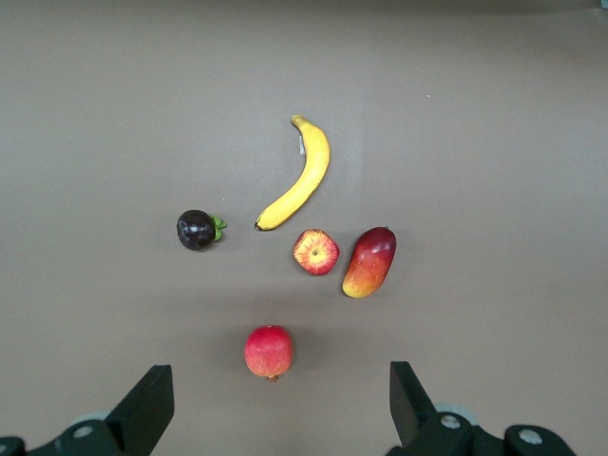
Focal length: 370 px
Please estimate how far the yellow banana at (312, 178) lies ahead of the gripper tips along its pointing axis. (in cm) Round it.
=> 42 cm.
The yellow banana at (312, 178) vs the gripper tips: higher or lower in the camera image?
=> Higher.
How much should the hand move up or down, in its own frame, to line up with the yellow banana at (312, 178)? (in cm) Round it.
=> Up: 11 cm.
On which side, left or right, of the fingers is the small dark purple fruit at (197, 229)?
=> Left.
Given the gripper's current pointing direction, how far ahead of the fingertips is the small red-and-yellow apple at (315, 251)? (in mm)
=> 390 mm.
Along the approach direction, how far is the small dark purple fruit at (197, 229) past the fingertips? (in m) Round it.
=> 0.40 m.
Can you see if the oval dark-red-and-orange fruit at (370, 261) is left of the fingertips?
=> No.
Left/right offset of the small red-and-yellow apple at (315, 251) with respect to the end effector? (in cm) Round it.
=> Right: 2 cm.
